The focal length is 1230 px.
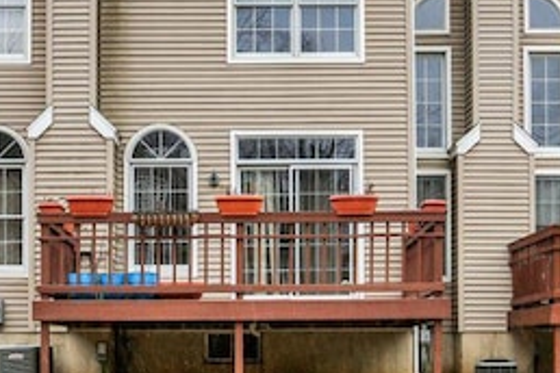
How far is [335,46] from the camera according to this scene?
16.5 m

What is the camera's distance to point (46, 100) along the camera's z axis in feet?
52.7

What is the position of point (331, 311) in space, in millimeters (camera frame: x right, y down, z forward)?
(560, 1380, 13668)

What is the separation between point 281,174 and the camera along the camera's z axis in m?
16.3

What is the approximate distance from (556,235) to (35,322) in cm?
624

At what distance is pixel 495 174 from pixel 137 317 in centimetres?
576

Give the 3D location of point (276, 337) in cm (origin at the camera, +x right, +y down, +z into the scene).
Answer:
(-4, 194, 1586)

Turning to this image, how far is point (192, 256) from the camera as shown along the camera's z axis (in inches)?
572

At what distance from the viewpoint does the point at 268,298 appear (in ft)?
46.5

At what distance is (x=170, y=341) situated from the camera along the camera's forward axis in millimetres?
15919

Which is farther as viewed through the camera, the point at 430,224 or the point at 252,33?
the point at 252,33

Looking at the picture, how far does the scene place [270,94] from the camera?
1635cm

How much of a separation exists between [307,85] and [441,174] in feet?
8.45

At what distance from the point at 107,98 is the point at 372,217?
4.35 m

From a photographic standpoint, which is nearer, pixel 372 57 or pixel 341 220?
pixel 341 220

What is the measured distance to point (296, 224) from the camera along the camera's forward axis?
1399 cm

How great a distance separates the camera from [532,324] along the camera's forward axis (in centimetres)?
1563

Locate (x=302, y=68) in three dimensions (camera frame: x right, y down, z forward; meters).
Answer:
(0.29, -1.56, 16.39)

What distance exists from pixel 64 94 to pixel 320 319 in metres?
4.66

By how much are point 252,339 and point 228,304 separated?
8.21ft
